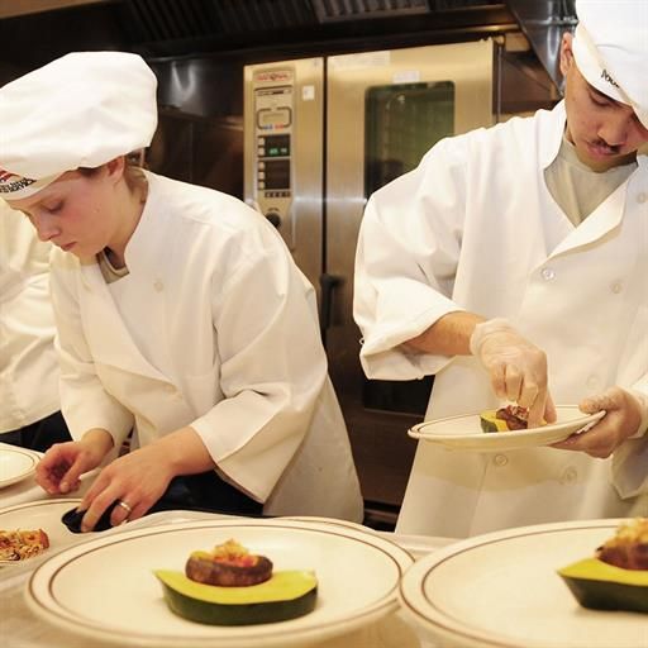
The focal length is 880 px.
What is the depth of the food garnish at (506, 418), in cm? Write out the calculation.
Edges: (480, 419), (528, 416)
Physical size ≈ 5.9 cm
Size in pixels = √((528 − 480)² + (419 − 416)²) = 48 px
Distance = focal length × physical size ÷ size in pixels = 880 × 5.9 ÷ 48 = 108.2 cm
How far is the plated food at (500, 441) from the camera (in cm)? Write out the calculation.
Edges: (409, 436), (604, 415)
Physical size ≈ 20.3 cm
Size in pixels = √((604 − 409)² + (436 − 415)²) = 196 px
Distance = focal length × physical size ÷ size in pixels = 880 × 20.3 ÷ 196 = 91.1 cm
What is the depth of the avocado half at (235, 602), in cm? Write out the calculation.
Edges: (164, 597), (317, 598)
Physical size ≈ 11.3 cm
Size in pixels = √((317 − 164)² + (598 − 597)²) = 153 px
Distance = focal length × physical size ÷ size in pixels = 880 × 11.3 ÷ 153 = 65.0 cm
